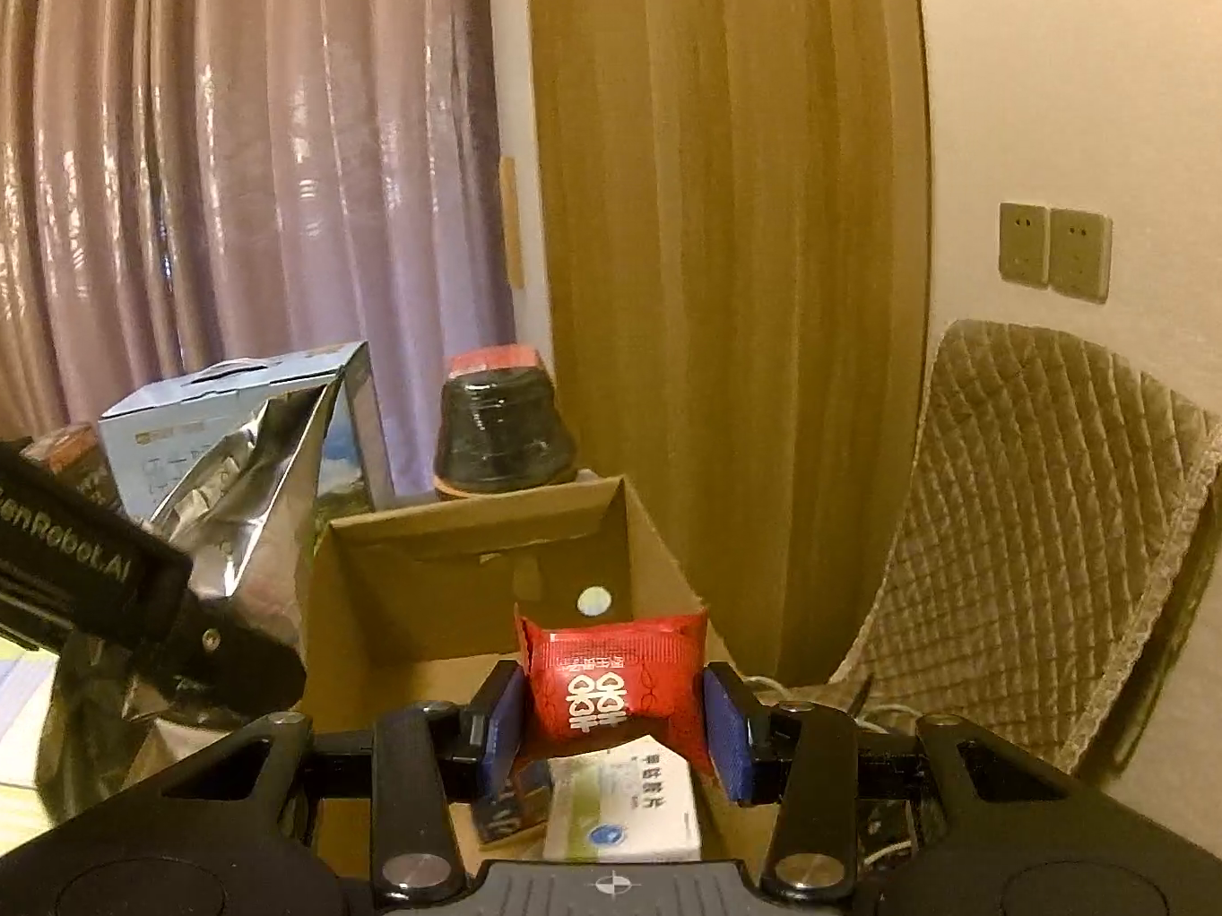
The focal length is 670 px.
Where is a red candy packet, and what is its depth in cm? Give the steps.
Location: (602, 683)
Edges: (532, 695), (698, 692)
Size in pixels = sqrt((698 - 532)^2 + (695 - 692)^2) = 166 px
Physical size ≈ 3.0 cm
Depth = focal length * physical size / size in pixels = 670 * 3.0 / 166 = 12.1 cm
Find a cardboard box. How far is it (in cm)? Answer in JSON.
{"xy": [168, 425], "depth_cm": 52.9}
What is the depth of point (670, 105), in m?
0.64
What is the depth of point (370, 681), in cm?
46.4
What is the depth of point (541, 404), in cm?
56.5
